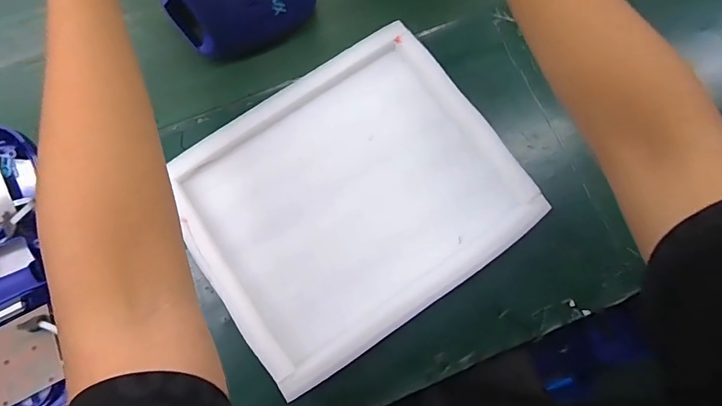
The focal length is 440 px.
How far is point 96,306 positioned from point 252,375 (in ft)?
0.94

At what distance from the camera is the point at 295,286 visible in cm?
49.9

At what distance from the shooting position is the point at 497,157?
20.31 inches

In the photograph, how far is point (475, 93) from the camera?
592mm

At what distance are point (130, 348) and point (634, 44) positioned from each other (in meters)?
0.39

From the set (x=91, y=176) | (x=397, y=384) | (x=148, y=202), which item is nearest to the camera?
(x=91, y=176)

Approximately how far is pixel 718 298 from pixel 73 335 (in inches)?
15.66

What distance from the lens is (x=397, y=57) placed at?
1.751 ft

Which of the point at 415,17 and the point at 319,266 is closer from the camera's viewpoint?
the point at 319,266

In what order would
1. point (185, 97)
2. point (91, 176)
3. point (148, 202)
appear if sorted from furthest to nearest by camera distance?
point (185, 97)
point (148, 202)
point (91, 176)

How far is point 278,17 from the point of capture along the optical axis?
1.687 ft

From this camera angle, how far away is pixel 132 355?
236 mm

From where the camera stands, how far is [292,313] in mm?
491

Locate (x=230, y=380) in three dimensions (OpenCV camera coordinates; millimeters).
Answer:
(-146, 197, 482)

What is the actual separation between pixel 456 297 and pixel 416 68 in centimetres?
27.8

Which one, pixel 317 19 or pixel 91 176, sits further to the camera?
pixel 317 19

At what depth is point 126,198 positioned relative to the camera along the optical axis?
25.8cm

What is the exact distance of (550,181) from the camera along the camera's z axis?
55.1 centimetres

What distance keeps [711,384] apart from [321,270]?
0.35 metres

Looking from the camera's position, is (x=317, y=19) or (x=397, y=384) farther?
(x=317, y=19)

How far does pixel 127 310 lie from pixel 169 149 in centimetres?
32.4

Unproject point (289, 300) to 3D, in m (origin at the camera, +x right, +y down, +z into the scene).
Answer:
(-0.082, 0.110, 0.494)

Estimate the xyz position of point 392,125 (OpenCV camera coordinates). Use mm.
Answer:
(37, -95, 535)
